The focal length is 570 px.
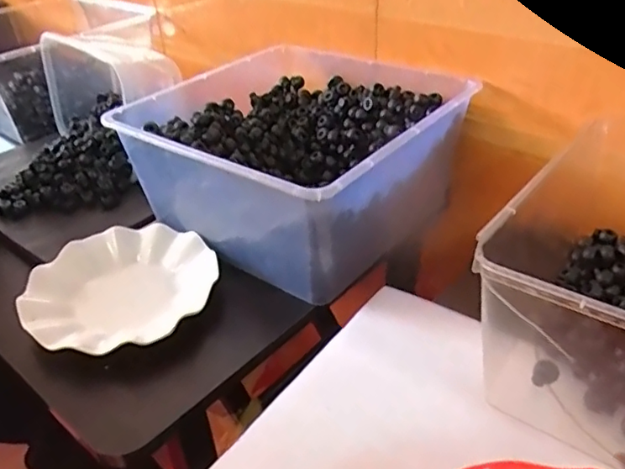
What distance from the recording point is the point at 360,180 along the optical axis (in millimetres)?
493

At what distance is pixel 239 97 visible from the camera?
2.434 feet

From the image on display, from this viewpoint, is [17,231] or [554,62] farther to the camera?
[17,231]

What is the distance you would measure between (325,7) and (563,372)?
0.529m

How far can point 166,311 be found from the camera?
56.7 cm

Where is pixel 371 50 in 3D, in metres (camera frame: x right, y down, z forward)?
(0.076, -0.235, 0.734)

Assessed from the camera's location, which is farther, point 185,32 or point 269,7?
point 185,32

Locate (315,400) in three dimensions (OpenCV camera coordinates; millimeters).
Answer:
(2, 125, 434)

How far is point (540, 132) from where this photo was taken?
610 mm

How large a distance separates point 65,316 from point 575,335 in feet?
1.500

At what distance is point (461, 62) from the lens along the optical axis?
63.7cm

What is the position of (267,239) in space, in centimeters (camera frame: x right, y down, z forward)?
(-4.4, 0.5, 56.1)

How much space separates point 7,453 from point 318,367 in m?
0.966

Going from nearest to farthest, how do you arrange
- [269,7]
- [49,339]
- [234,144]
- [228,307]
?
[49,339] < [228,307] < [234,144] < [269,7]

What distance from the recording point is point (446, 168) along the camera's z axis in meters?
0.654

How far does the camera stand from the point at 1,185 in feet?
2.564

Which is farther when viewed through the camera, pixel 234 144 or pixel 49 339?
pixel 234 144

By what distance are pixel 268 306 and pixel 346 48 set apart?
1.187 feet

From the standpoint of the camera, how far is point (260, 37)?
86.8 cm

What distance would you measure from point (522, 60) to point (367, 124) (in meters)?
0.178

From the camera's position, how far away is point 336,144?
0.666 meters

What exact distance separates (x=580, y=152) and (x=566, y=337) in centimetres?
17.4

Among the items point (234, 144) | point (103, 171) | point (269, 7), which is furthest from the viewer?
point (269, 7)
